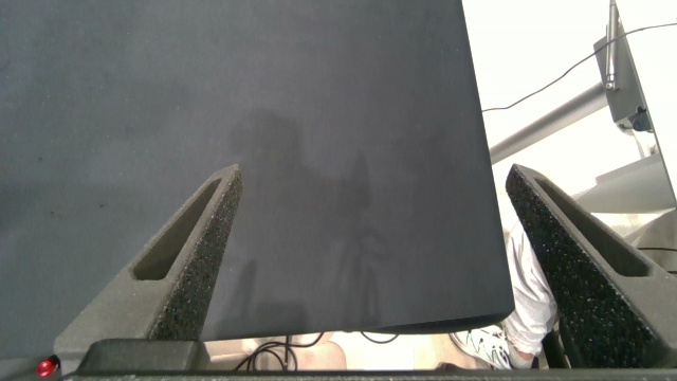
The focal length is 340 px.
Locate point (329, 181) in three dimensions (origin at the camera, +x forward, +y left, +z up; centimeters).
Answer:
(32.1, 1.3, 0.9)

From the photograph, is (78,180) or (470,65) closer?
(78,180)

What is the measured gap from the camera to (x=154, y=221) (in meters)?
0.274

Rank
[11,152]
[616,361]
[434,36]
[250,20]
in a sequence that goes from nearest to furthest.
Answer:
[616,361]
[11,152]
[250,20]
[434,36]

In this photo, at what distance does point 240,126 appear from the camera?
31.3cm

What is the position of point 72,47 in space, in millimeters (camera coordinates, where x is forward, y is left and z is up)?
(294, 234, 124)

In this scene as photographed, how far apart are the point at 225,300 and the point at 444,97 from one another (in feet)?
0.985

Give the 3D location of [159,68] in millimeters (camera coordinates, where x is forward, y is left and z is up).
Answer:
(308, 166, 111)

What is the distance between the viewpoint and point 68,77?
286 mm

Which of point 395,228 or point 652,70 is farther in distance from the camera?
point 652,70

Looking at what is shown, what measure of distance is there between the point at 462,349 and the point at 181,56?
1.192 meters

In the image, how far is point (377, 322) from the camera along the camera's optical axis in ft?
0.983

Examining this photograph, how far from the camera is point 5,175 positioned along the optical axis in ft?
0.844

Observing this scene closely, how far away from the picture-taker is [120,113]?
289 millimetres

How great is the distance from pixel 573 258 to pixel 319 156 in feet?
0.840

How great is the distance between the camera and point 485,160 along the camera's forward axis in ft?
1.223

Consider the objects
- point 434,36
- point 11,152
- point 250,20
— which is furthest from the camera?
point 434,36

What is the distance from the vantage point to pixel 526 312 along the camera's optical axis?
3.295 ft

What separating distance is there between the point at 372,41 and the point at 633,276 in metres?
0.350

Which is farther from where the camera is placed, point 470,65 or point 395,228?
point 470,65

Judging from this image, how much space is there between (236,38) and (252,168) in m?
0.135

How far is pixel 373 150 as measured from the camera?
13.43 inches
